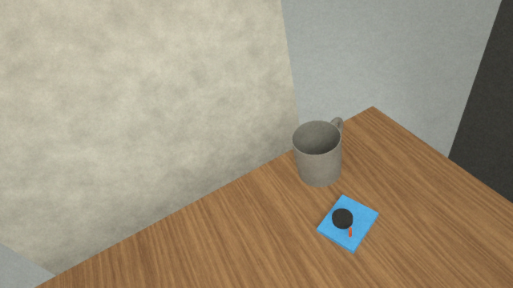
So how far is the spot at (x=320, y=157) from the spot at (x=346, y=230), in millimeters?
107
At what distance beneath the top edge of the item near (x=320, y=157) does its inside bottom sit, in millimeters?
76
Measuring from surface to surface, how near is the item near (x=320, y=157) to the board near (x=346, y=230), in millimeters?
28
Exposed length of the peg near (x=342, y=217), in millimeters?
8
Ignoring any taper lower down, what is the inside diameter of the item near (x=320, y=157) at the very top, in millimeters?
70
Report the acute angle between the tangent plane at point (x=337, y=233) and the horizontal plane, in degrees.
1
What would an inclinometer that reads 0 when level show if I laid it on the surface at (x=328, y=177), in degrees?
88
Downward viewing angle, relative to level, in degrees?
45
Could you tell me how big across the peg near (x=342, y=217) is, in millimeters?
28
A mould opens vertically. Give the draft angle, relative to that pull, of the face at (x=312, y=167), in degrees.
1
